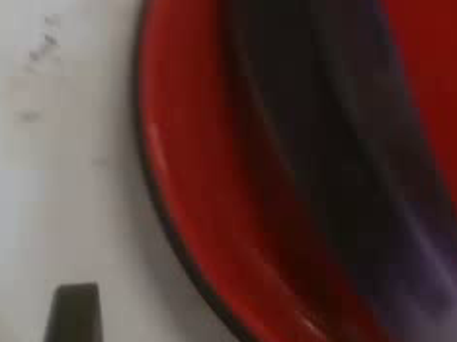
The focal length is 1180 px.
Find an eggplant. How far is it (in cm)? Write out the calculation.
Pixel: (309, 30)
Edge pixels: (318, 228), (440, 176)
Apparent span = sqrt((440 - 318)^2 + (228 - 176)^2) = 133 px
True span ≈ 3.6 cm
Depth = focal length * true span / apparent span = 1180 * 3.6 / 133 = 31.9 cm
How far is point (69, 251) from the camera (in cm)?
38.5
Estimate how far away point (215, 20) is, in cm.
39.4
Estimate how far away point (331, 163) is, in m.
0.330
